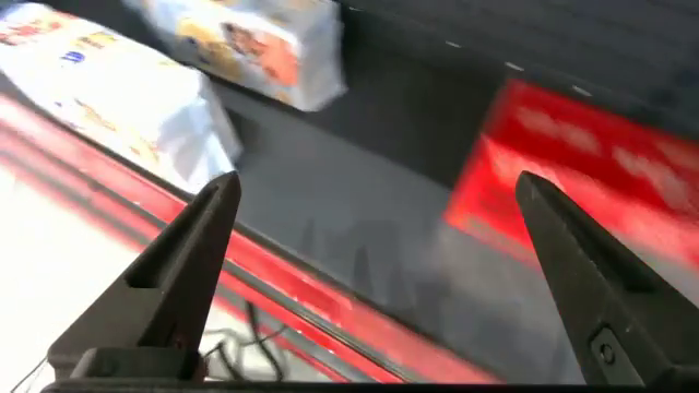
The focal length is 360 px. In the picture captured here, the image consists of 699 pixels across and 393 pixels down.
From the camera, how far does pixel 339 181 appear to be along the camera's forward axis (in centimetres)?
35.9

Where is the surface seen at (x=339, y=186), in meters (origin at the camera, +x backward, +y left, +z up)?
(-0.356, 0.004, 0.011)

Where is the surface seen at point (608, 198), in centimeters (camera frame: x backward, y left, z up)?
(-21.8, -16.1, 0.0)

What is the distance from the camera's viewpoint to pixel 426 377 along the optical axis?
290 millimetres

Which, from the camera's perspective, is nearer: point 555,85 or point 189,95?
point 189,95

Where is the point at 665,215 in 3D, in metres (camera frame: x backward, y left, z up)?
(-0.208, -0.186, -0.010)

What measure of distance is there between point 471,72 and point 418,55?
65 mm

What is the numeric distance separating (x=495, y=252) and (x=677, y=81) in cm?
22.8

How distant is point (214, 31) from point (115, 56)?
3.97 inches

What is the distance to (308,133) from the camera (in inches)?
15.28

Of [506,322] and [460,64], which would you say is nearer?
[506,322]

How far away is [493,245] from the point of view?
0.321 m

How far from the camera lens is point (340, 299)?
1.007 ft

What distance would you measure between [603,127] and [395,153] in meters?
0.182

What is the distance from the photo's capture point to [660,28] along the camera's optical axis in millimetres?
307

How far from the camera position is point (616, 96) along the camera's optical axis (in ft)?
1.185

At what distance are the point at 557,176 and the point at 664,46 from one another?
0.209 meters

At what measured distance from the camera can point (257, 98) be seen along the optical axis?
1.357ft

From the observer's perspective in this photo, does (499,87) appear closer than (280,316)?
No

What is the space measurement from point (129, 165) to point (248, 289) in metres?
0.206

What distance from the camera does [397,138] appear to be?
0.385m
